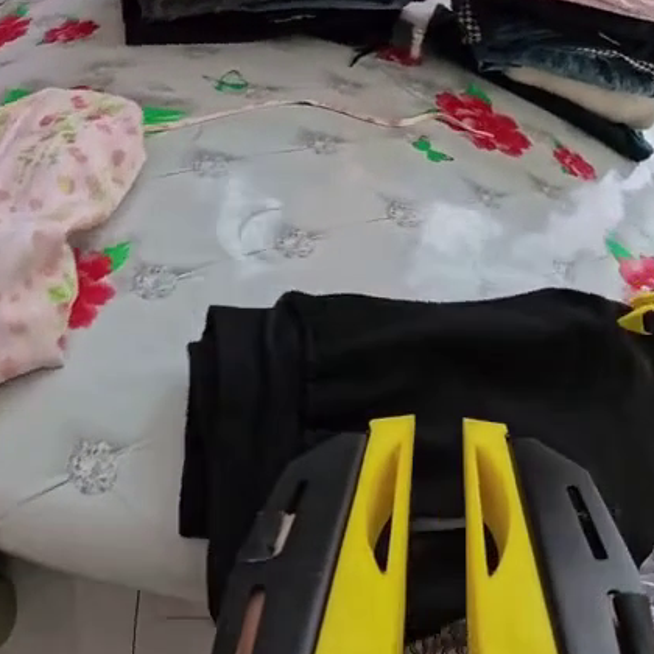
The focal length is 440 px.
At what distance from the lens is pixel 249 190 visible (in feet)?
1.62

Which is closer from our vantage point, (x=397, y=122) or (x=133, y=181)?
(x=133, y=181)

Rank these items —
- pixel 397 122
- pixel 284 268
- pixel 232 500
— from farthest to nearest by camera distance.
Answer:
pixel 397 122
pixel 284 268
pixel 232 500

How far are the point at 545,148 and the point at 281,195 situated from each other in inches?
20.13

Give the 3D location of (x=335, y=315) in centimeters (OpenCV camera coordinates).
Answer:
(0.6, -0.9, 34.9)

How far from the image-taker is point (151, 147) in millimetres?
503

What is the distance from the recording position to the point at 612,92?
715 mm

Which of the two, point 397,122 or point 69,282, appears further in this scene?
point 397,122

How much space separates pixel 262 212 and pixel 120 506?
12.50 inches

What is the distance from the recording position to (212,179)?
1.616ft

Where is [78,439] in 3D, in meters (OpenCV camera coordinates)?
(-0.199, 0.076, 0.320)

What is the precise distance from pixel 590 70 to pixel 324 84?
1.653 ft

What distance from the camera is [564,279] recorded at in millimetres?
533

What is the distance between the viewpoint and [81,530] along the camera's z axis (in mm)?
296

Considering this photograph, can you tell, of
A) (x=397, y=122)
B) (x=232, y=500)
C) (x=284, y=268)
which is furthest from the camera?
(x=397, y=122)

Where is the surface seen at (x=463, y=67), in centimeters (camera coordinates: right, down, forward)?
(23.6, -53.5, 79.8)

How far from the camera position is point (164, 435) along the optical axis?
1.088ft

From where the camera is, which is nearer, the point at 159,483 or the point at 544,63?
the point at 159,483

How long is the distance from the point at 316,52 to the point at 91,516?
28.85 inches

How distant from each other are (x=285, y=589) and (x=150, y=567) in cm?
29.6

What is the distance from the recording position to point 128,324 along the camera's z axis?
1.255 feet

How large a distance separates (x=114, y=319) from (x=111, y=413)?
8.8 cm

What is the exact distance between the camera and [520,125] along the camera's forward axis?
72.8 cm
